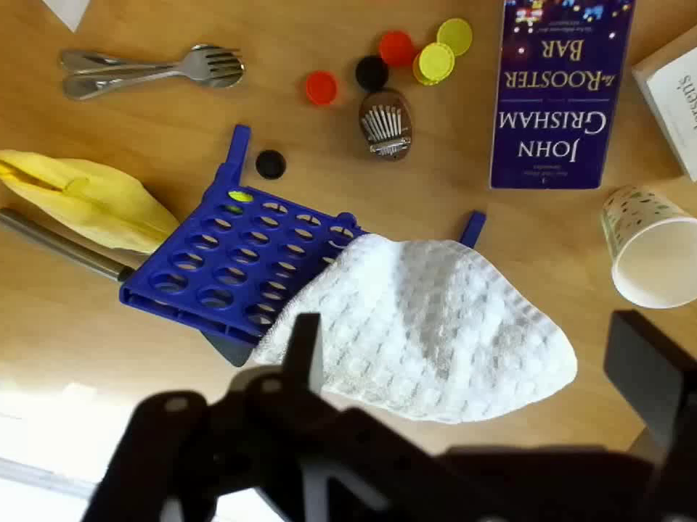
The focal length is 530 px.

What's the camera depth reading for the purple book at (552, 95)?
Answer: 18.9 inches from the camera.
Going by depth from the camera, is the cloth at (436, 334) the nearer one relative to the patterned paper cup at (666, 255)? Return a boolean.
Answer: true
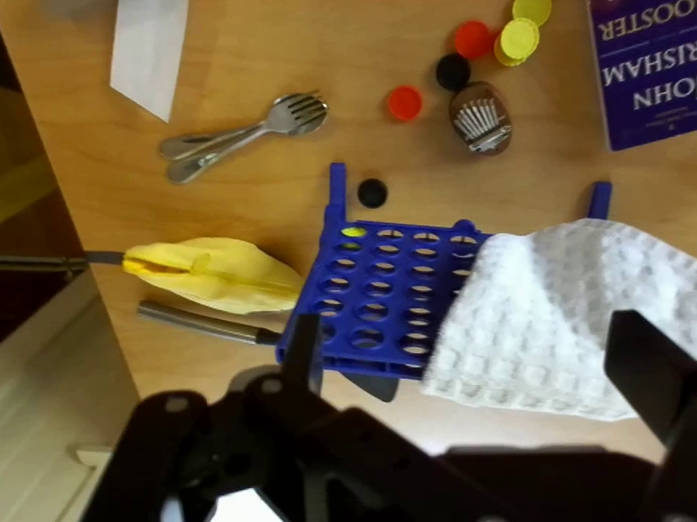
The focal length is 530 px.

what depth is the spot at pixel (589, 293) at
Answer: About 15.6 inches from the camera.
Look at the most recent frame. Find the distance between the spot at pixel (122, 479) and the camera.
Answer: Roughly 3.5 inches from the viewpoint.
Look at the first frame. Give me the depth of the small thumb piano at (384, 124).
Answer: The depth is 20.4 inches.
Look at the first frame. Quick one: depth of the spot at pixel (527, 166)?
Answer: The spot at pixel (527, 166) sits about 20.4 inches away.
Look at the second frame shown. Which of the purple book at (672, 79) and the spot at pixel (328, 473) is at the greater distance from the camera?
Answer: Probably the purple book at (672, 79).
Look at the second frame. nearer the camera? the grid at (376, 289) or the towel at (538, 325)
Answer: Closer: the towel
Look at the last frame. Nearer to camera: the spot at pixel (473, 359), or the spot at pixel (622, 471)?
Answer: Pretty sure it's the spot at pixel (622, 471).
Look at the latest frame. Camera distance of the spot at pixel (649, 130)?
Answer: Approximately 18.4 inches.
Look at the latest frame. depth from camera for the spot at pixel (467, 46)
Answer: Around 18.7 inches.
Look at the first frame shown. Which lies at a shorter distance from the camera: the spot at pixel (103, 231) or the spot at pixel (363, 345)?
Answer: I'd say the spot at pixel (363, 345).
